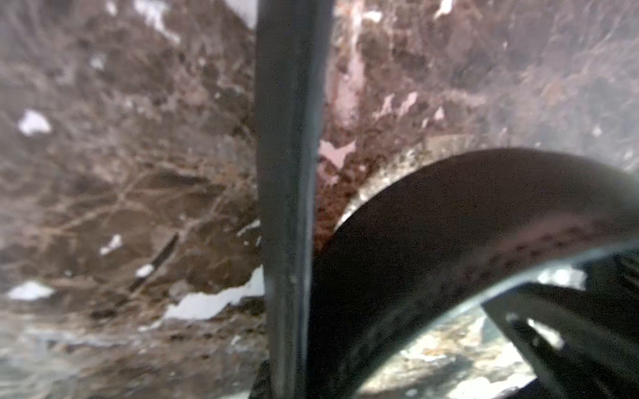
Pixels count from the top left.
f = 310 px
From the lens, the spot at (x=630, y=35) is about 12.2 cm away.
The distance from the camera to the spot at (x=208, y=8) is 6.3 cm.
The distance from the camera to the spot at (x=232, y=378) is 9.3 cm.
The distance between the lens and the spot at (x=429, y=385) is 13.5 cm.
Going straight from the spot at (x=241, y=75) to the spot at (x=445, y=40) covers 5.8 cm.
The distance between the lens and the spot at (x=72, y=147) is 6.0 cm.
